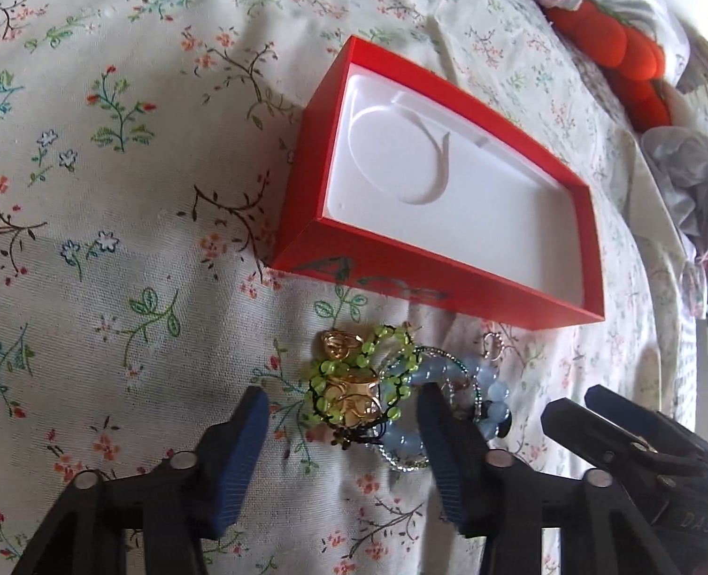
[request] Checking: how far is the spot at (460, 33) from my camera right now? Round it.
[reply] 28 cm.
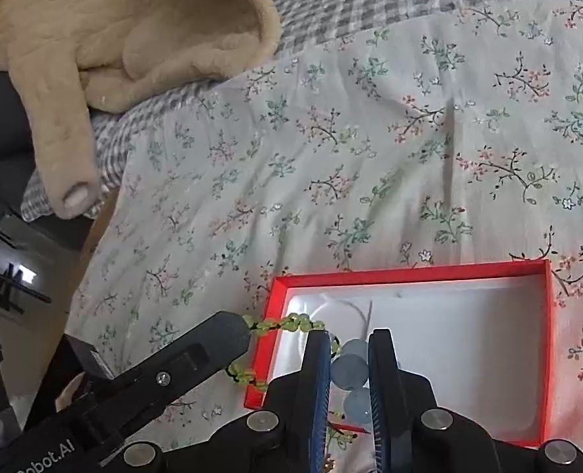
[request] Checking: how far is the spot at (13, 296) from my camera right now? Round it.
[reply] 198 cm.
